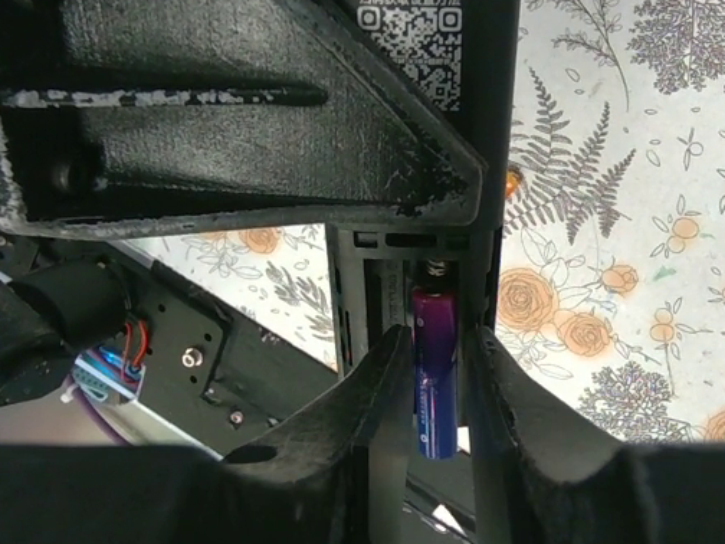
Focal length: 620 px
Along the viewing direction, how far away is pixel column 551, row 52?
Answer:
30.8 centimeters
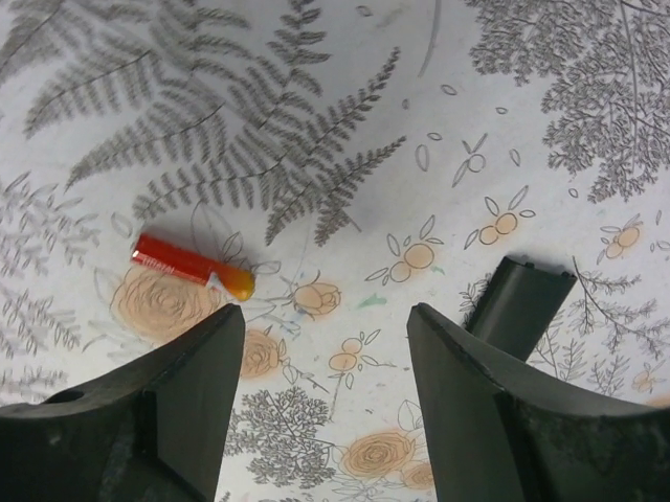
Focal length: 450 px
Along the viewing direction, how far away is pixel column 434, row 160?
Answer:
16.1 centimeters
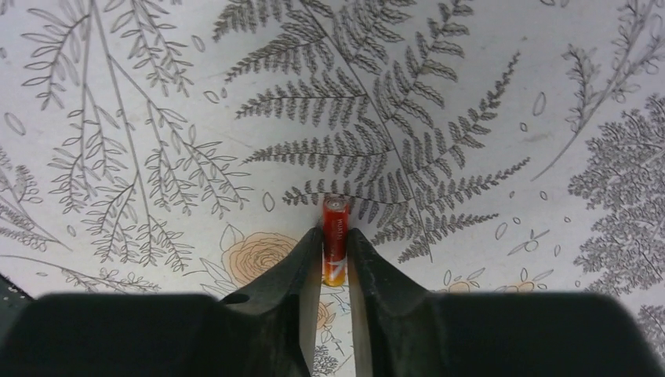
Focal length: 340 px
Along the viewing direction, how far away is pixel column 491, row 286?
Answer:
17.7 centimeters
